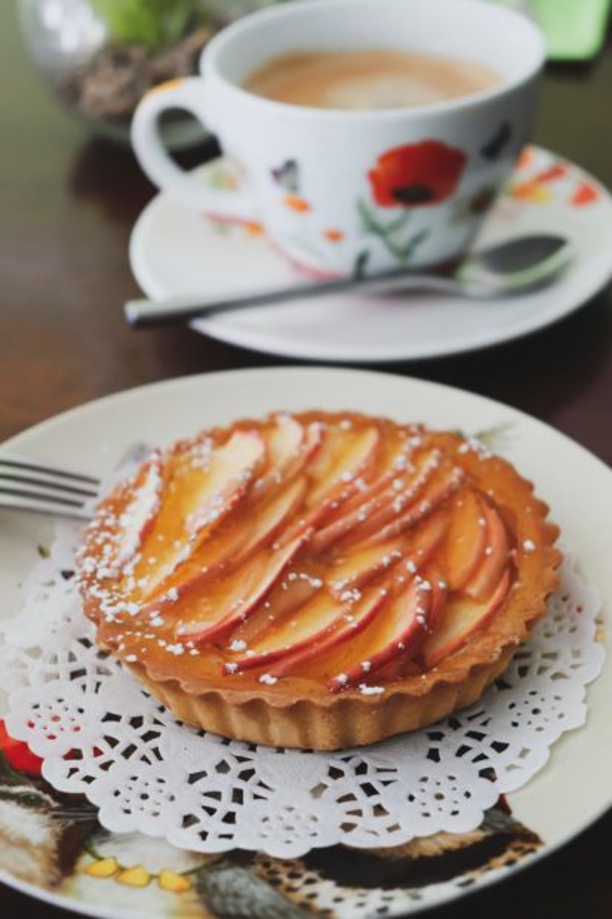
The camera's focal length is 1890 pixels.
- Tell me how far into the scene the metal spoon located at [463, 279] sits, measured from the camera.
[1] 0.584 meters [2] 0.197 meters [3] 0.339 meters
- [1]
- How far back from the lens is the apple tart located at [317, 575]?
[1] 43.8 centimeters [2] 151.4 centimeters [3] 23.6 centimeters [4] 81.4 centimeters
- [1]
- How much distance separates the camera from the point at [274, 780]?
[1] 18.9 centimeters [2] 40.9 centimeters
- [2]
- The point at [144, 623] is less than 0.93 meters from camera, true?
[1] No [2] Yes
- [2]
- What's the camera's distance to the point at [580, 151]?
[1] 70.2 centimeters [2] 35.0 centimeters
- [1]
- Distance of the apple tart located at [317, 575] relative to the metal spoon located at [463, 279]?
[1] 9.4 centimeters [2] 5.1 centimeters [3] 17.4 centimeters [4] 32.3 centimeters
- [3]
